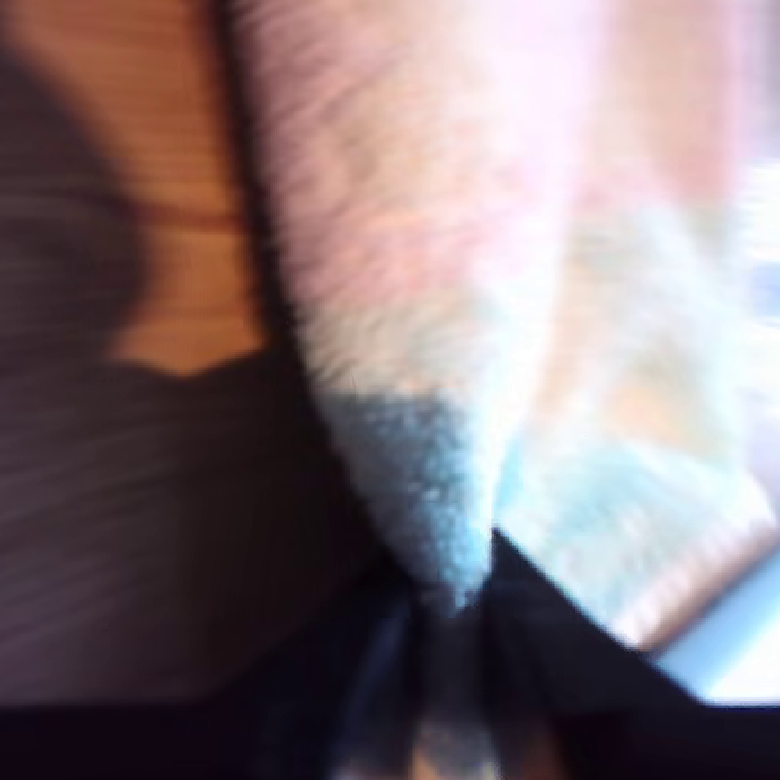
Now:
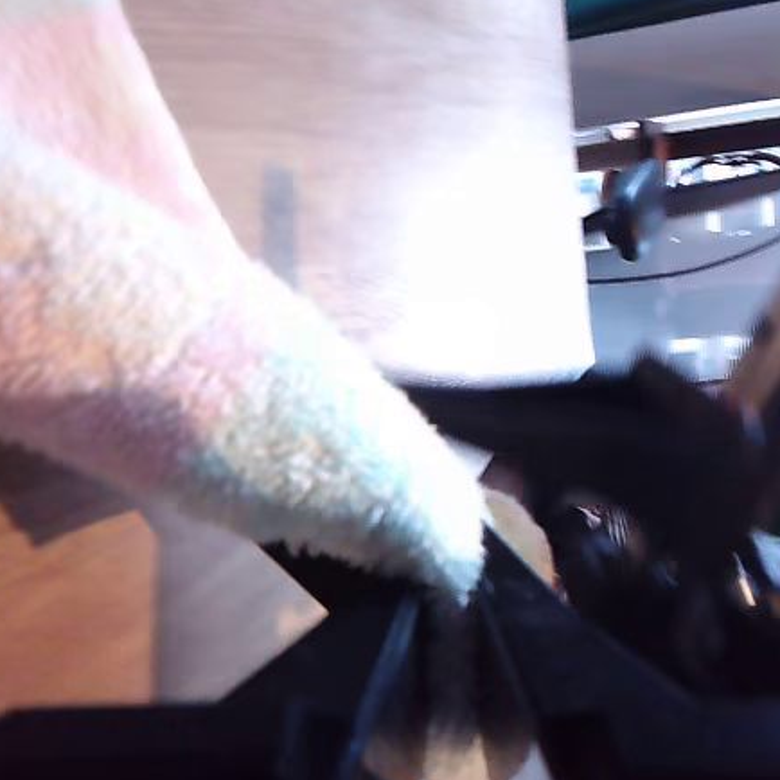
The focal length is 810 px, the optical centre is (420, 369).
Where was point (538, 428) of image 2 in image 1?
moved
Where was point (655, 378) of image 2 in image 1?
moved
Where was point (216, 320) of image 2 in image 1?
moved
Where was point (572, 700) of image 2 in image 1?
on the gripper
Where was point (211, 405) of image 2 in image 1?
moved
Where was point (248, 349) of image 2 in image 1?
moved
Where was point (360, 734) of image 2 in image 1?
on the gripper
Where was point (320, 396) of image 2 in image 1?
moved
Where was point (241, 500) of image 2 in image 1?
moved
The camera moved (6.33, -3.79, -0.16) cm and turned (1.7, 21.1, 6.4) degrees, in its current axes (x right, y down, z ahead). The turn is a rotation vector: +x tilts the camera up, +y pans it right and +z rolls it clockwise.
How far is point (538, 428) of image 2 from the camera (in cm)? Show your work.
Match in image 1: it moved, so can't triangulate
Depth by eye ≈ 17.0 cm
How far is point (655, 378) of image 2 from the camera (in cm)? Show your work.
Match in image 1: it moved, so can't triangulate
Depth by eye ≈ 19.7 cm
